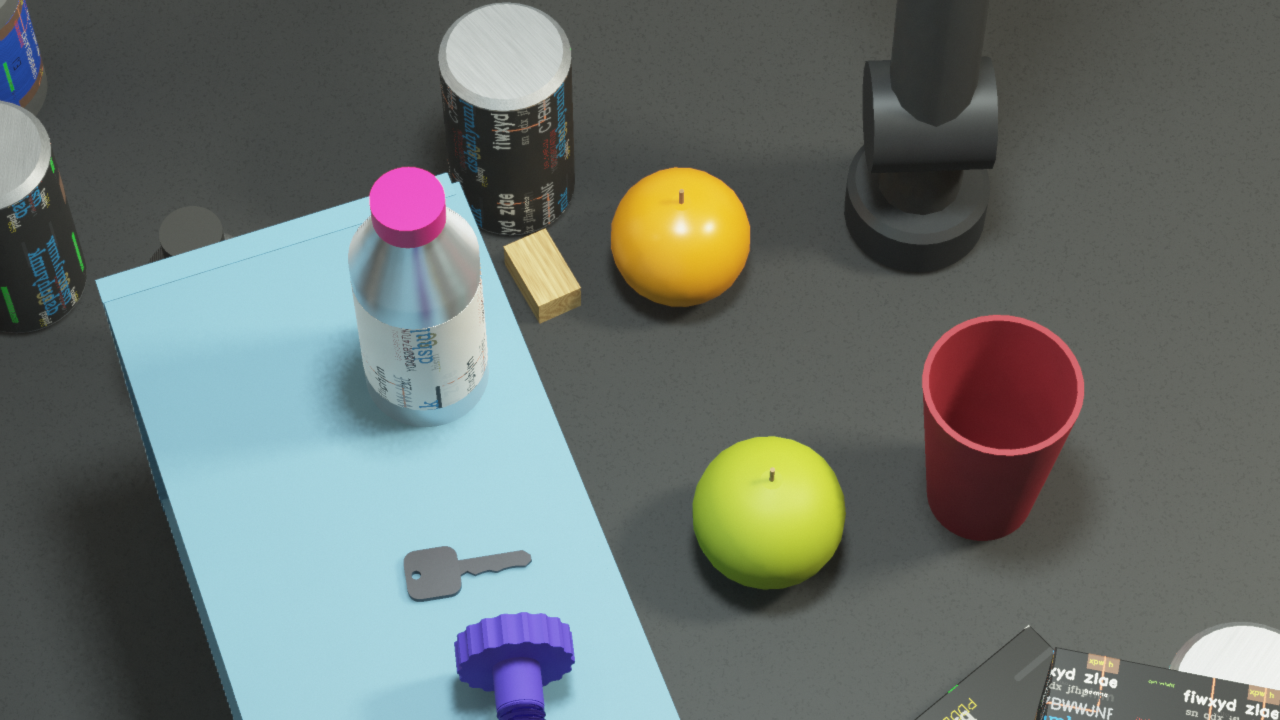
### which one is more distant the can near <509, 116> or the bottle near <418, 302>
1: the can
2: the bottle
1

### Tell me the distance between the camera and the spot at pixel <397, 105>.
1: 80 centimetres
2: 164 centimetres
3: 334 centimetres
2

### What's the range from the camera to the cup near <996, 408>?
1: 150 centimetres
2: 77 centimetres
1

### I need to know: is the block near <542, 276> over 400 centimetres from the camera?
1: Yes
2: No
2

